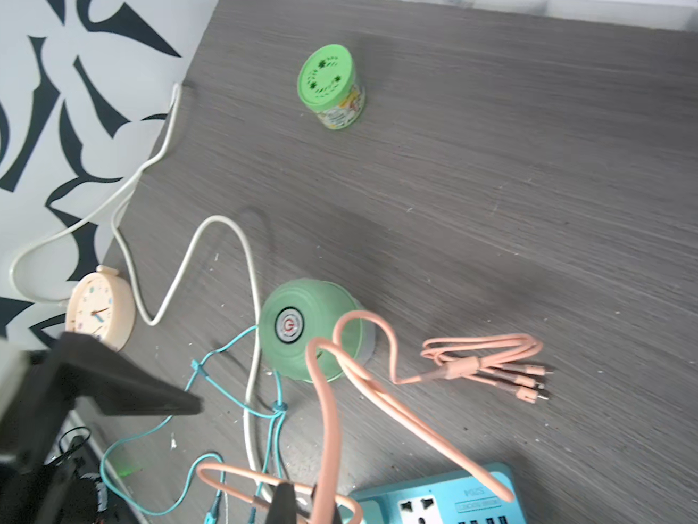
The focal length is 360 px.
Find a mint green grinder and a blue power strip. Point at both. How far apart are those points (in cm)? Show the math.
Mint green grinder: at (307, 304), depth ≈ 29.4 cm
Blue power strip: at (439, 515), depth ≈ 29.7 cm
Gap across the image ≈ 19.7 cm
Depth gap = 29.7 - 29.4 = 0.3 cm
Distance = sqrt(gap across the image^2 + depth gap^2) = sqrt(19.7^2 + 0.3^2) = 19.7 cm
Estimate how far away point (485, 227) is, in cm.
34.7
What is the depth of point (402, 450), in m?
0.348
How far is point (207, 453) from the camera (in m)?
0.460
